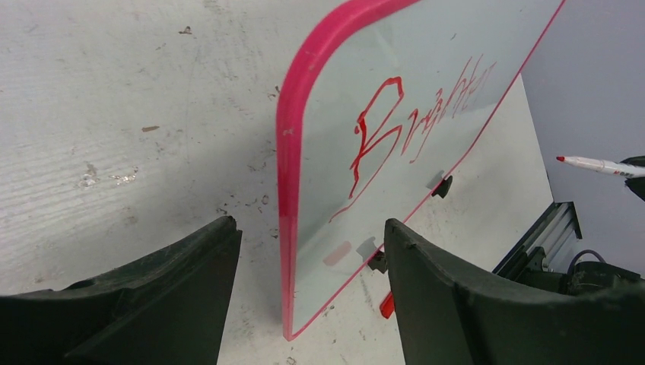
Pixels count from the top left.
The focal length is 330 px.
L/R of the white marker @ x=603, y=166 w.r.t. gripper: Right.
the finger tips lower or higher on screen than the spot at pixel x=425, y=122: Lower.
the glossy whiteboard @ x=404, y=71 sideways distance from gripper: 0.035 m to the right.
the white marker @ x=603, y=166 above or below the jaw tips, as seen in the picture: Above.
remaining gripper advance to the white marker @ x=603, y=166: 0.087 m.
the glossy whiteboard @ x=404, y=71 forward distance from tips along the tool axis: 0.028 m.
